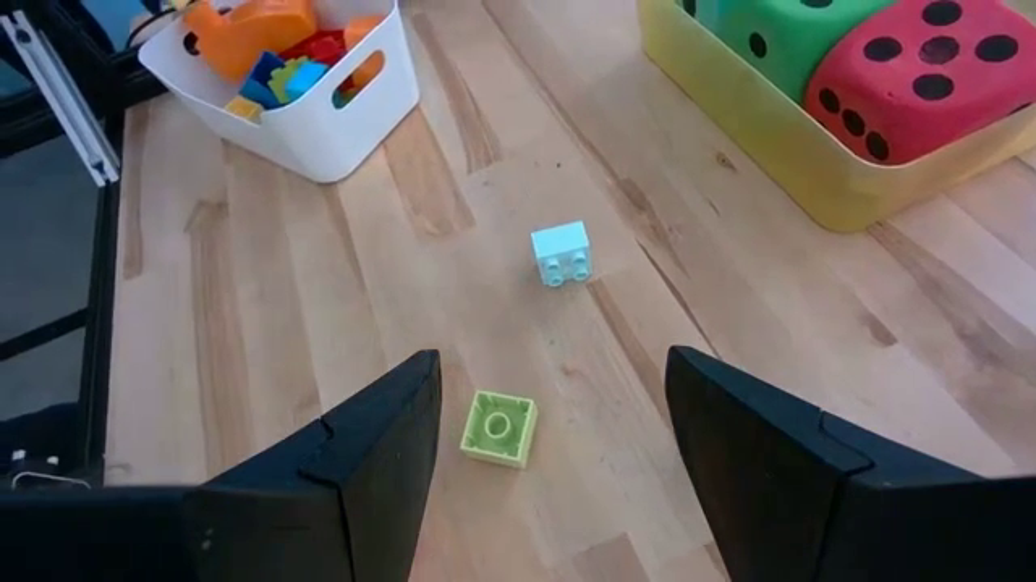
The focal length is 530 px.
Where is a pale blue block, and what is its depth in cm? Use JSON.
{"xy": [560, 256], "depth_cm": 31.0}
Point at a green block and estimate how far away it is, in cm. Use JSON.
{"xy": [497, 429], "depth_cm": 27.4}
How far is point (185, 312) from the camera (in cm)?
37.7
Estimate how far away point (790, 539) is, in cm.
7.0
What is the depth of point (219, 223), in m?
0.420
